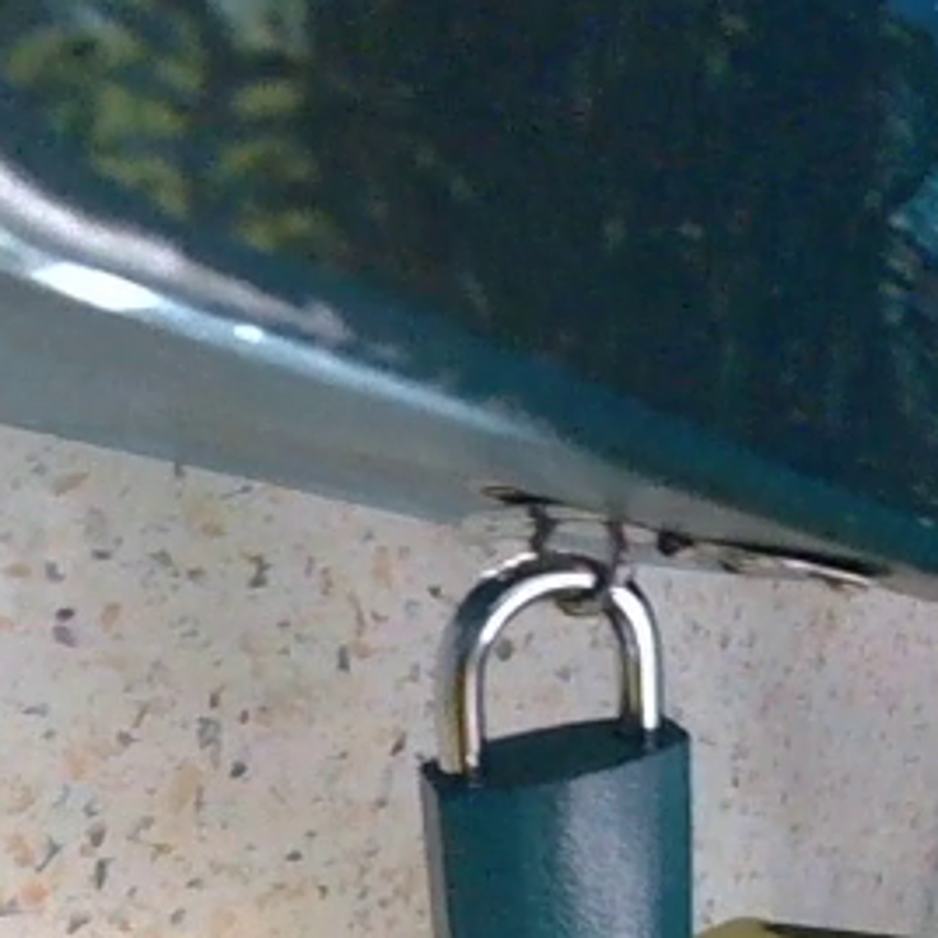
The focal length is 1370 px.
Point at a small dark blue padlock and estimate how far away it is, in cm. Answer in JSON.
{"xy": [558, 862], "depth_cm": 11.9}
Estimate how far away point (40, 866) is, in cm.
12.8
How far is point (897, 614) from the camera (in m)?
0.302
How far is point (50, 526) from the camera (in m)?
0.124
